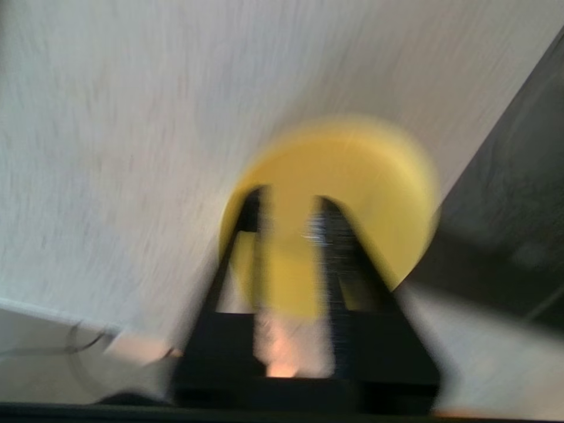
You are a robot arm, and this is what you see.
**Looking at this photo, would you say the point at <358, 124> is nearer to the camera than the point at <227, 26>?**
no

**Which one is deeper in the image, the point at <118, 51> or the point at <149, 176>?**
the point at <149, 176>

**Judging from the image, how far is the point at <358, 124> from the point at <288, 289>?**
about 11.8 centimetres

